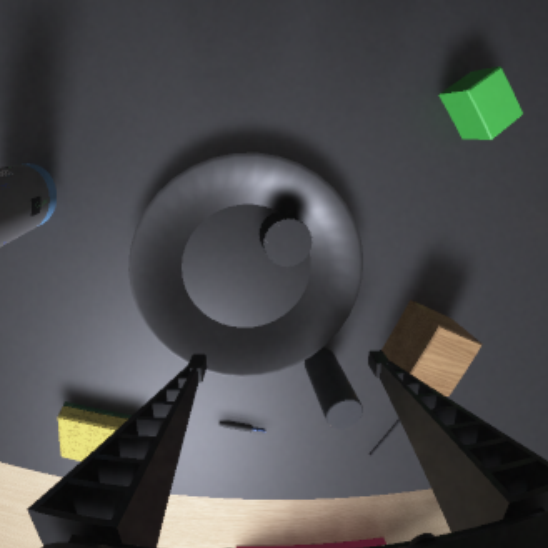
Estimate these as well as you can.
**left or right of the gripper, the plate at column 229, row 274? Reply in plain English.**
Relative to my fingers, the plate is on my left.

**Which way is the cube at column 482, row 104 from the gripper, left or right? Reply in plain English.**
The cube at column 482, row 104 is positioned to the gripper's right.

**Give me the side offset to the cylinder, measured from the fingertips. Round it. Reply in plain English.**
Lining my fingers up with the cylinder takes a sideways move of 4 centimetres right.

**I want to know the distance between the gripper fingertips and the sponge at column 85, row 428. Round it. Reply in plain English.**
The distance from the fingertips to the sponge at column 85, row 428 is 24 centimetres.

